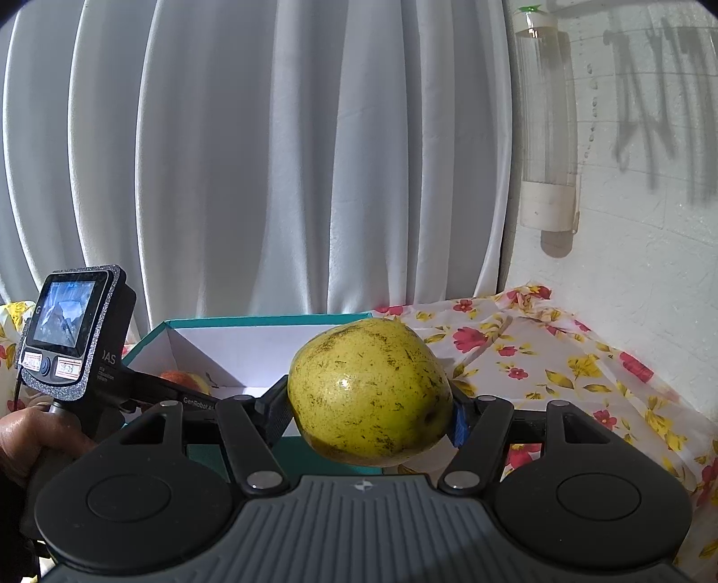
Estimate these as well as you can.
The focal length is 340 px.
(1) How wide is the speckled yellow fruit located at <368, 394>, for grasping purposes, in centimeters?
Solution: 5.2 cm
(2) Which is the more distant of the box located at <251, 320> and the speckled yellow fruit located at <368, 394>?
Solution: The box
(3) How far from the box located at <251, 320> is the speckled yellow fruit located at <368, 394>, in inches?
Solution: 13.5 in
